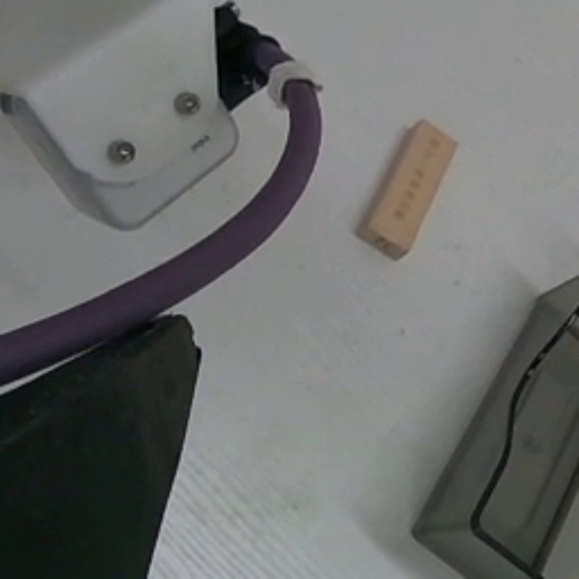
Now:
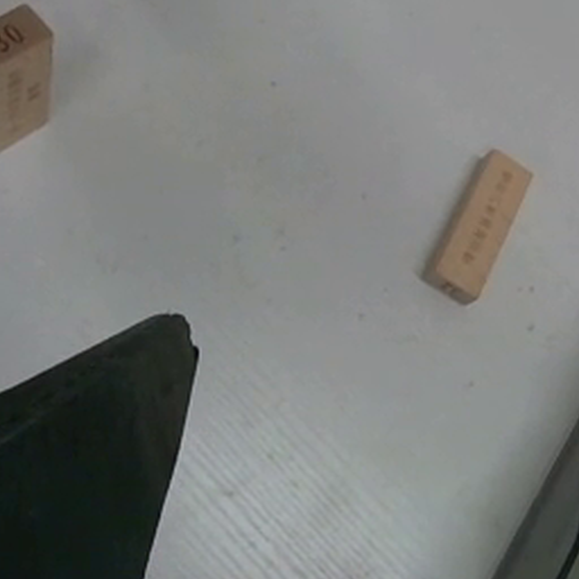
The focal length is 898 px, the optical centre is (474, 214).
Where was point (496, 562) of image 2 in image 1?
[427, 493]
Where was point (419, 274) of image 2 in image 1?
[354, 231]
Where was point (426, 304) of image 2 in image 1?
[360, 258]
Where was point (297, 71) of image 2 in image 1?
hidden
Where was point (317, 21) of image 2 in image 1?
out of view
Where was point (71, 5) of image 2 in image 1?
out of view
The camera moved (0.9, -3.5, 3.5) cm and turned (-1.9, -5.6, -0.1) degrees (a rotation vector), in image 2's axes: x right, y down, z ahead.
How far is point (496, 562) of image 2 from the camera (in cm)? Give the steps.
In image 1: (427, 493)
Lens distortion: small
Corrected for the turn = (427, 493) rotated by (1.9, 5.6, 0.1) degrees = (514, 461)
Disparity in y = 461 - 562 = -101 px
Pixels from centre = 461 - 214 = 247 px
Depth = (focal length * move down - pixels from centre * move ahead) / disparity = (898 * (-3.5) - 247 * 3.5) / (-101) = (-3143 - 864.5) / (-101) = -4007.5 / (-101) = 39.7 cm
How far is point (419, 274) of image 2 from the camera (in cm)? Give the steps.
In image 1: (354, 231)
Lens distortion: small
Corrected for the turn = (354, 231) rotated by (1.9, 5.6, 0.1) degrees = (442, 201)
Disparity in y = 201 - 274 = -73 px
Pixels from centre = 201 - 214 = -13 px
Depth = (focal length * move down - pixels from centre * move ahead) / disparity = (898 * (-3.5) - (-13) * 3.5) / (-73) = (-3143 - (-45.5)) / (-73) = -3097.5 / (-73) = 42.4 cm
